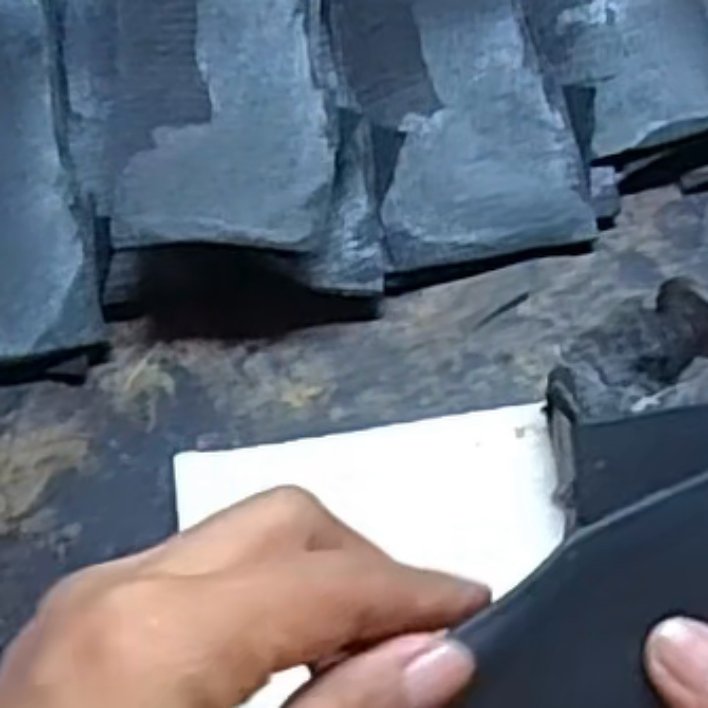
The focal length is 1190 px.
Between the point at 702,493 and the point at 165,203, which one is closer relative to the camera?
the point at 702,493

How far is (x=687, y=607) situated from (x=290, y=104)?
0.276 meters

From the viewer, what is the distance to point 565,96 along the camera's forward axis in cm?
48.4

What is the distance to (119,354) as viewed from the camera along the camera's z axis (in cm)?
47.8

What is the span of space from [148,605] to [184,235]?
0.826 ft

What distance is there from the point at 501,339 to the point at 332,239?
77 millimetres

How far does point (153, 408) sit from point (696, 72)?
10.08 inches

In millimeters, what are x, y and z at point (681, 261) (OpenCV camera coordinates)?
(132, -37, 475)

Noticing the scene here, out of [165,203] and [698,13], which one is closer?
[165,203]

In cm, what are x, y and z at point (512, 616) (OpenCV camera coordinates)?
(3.2, 5.3, 23.9)

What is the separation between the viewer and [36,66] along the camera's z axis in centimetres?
49.2

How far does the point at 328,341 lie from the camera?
47.2 centimetres

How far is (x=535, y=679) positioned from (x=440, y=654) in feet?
0.094

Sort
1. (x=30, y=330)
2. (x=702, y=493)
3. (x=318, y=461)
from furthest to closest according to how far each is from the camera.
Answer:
(x=30, y=330), (x=318, y=461), (x=702, y=493)

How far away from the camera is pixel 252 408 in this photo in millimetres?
456

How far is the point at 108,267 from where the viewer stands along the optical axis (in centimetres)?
47.7

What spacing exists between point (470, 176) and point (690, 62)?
0.101m

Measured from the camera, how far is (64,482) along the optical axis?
0.448 metres

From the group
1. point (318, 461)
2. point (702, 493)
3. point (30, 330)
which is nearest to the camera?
point (702, 493)

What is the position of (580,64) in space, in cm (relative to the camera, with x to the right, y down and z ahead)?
(9.2, -11.8, 48.5)

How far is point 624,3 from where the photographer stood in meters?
0.487

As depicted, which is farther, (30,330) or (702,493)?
(30,330)

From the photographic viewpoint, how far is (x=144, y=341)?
482 mm
